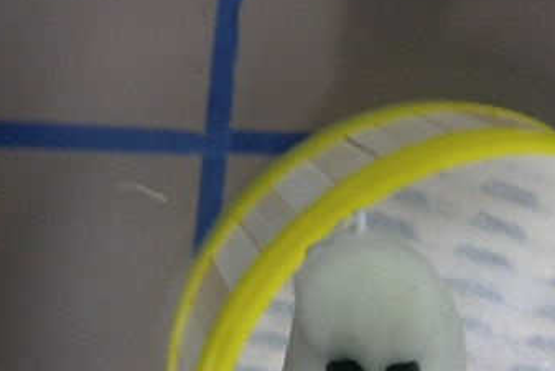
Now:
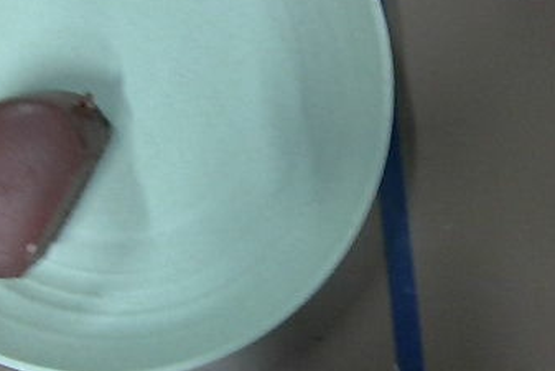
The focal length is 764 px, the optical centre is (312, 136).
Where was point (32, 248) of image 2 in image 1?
out of view
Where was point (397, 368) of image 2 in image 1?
out of view
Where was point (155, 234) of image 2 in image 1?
out of view
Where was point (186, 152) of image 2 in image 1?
out of view
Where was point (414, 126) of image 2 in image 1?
out of view
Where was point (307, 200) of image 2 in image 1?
out of view
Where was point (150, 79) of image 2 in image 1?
out of view
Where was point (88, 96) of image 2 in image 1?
out of view
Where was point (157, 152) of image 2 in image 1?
out of view
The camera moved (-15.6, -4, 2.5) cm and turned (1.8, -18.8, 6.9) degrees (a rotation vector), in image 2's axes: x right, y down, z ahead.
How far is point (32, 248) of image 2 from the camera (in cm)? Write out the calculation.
In image 1: out of view, so can't triangulate
Depth ~ 24.7 cm
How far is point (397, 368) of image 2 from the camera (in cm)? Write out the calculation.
In image 1: out of view, so can't triangulate
Depth ~ 28.6 cm
